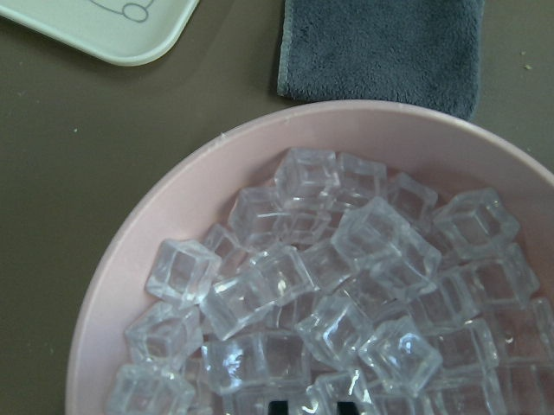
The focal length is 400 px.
How far off is the spot at (378, 134) from whoever took this picture? Use cm. Number only. 16.3
How far off is the spot at (456, 362) from whoever took this picture? Use cm. Number only. 17.1
How far off is the spot at (389, 170) from whoever took this picture? Use cm. Number only. 18.2
